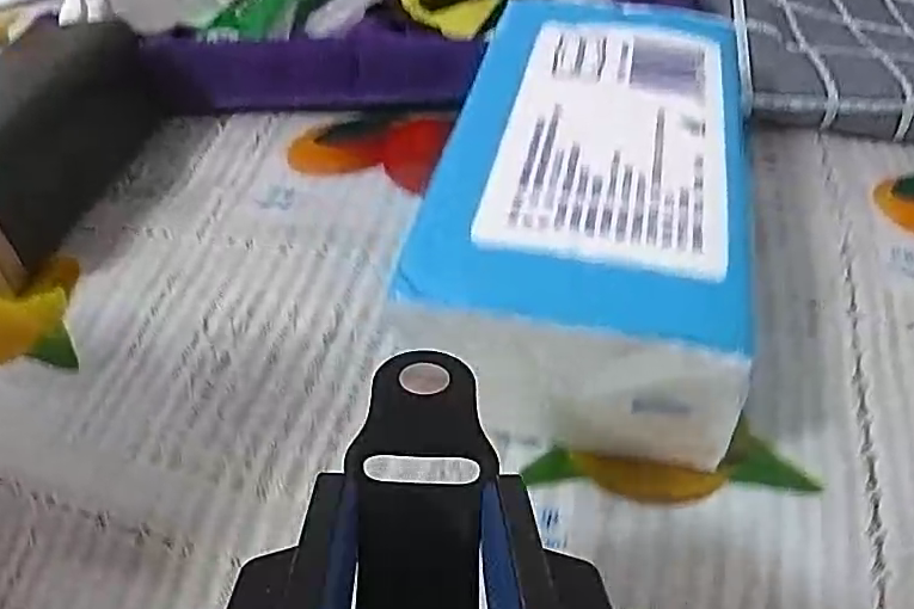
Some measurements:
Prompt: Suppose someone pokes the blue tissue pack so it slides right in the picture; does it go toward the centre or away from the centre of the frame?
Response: away from the centre

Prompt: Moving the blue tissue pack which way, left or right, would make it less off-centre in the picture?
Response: left

